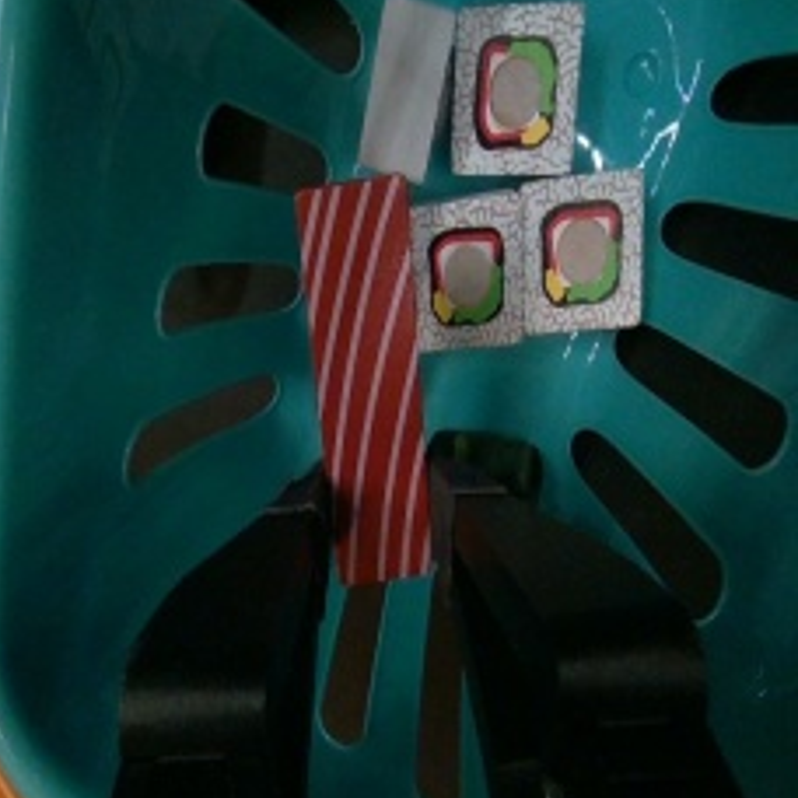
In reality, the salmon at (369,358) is 23 mm wide.
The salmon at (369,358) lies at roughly 126 mm from the camera.
